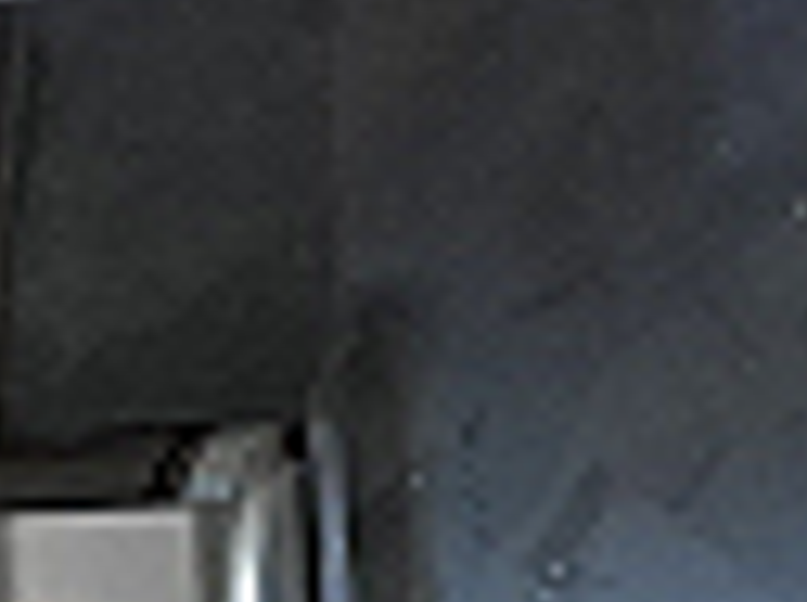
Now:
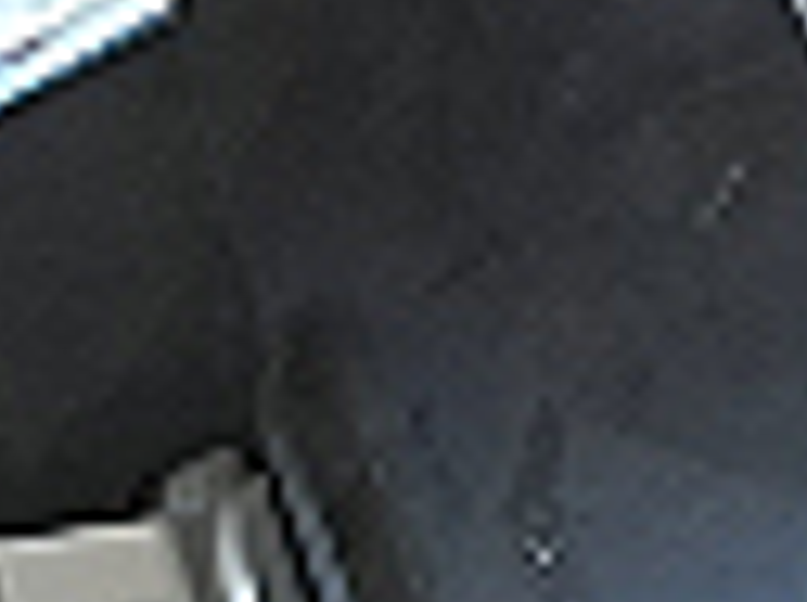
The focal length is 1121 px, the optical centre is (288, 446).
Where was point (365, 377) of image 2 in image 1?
[427, 378]
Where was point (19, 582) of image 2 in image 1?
[33, 557]
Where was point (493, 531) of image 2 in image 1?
[510, 571]
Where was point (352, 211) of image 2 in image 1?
[461, 198]
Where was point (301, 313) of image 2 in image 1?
[380, 291]
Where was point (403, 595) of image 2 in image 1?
out of view
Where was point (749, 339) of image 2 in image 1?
out of view
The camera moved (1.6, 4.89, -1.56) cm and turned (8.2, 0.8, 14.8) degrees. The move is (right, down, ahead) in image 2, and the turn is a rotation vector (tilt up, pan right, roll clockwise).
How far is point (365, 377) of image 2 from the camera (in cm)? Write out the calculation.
Same point in image 1: (427, 378)
Lens distortion: small
Corrected for the turn = (427, 378) rotated by (-8.2, -0.8, -14.8) degrees = (410, 506)
Shift in y = 506 − 377 = 129 px
Pixels from centre = 506 − 446 = 60 px
Depth = (focal length × move down − pixels from centre × move ahead) ÷ shift = (1121 × 4.89 − 60 × (-1.56)) ÷ 129 = (5481.69 − (-93.6)) ÷ 129 = 5575.29 ÷ 129 = 43.2 cm
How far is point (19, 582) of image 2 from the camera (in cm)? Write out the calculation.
Same point in image 1: (33, 557)
Lens distortion: small
Corrected for the turn = (33, 557) rotated by (-8.2, -0.8, -14.8) degrees = (68, 788)
Shift in y = 788 − 582 = 206 px
Pixels from centre = 788 − 446 = 342 px
Depth = (focal length × move down − pixels from centre × move ahead) ÷ shift = (1121 × 4.89 − 342 × (-1.56)) ÷ 206 = (5481.69 − (-533.52)) ÷ 206 = 6015.21 ÷ 206 = 29.2 cm
